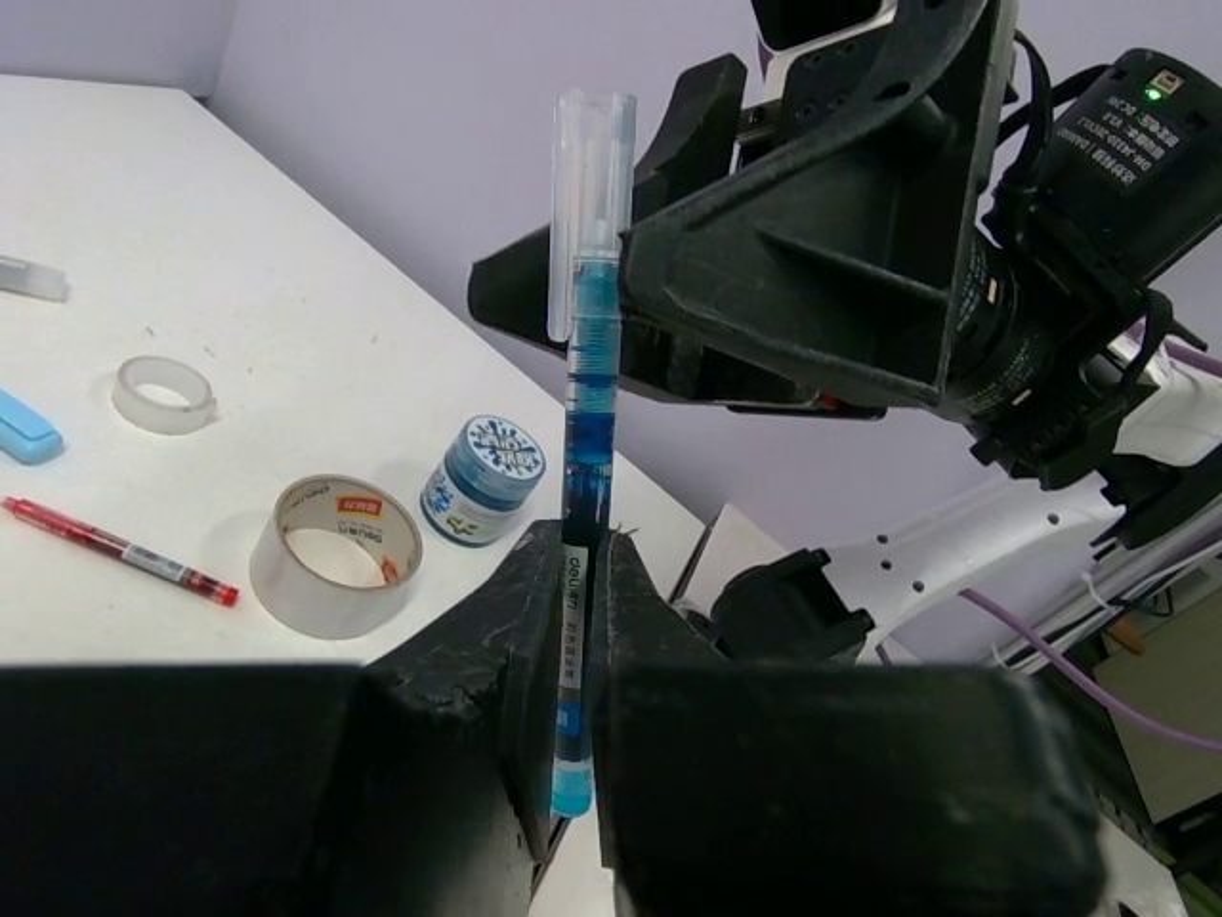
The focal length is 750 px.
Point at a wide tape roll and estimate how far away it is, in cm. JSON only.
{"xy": [329, 610], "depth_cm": 39.7}
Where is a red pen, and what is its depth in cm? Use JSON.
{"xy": [27, 511], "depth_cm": 36.3}
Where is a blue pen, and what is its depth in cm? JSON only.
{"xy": [596, 123], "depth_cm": 13.0}
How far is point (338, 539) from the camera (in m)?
0.466
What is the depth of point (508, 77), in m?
0.685
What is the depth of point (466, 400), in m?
0.654
